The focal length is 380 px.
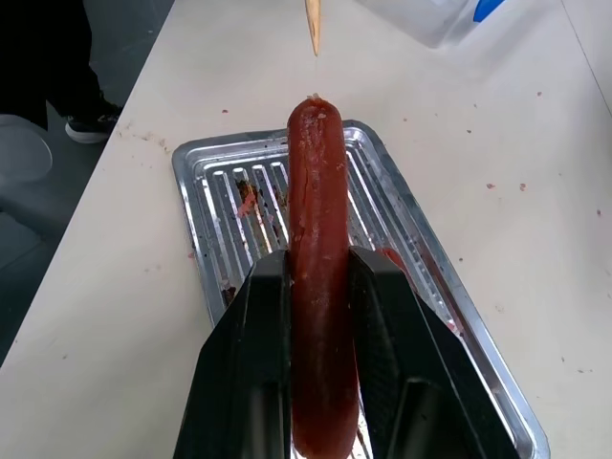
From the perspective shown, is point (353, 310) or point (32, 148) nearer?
point (353, 310)

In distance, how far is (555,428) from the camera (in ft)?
0.616

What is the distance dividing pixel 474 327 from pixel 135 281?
0.186 metres

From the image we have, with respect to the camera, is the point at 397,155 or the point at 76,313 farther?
the point at 397,155

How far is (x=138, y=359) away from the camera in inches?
7.09

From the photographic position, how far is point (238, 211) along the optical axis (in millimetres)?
226

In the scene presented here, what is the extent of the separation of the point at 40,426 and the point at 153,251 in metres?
0.092

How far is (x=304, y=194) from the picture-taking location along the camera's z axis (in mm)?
96

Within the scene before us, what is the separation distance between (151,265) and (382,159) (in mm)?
160

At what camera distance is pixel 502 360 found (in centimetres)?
20.0

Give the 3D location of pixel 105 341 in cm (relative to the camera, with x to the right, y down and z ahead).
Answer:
(-9.4, 5.5, 18.1)

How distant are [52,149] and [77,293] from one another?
246mm

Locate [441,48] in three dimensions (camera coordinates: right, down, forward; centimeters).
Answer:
(13.4, -17.1, 35.4)

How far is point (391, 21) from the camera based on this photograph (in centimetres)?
35.6

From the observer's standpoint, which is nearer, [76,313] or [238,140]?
[76,313]

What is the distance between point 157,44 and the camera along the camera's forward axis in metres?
0.289

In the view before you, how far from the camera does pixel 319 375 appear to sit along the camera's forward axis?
0.082 m

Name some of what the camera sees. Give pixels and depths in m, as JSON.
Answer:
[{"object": "red sausage", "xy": [317, 220], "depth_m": 0.093}]
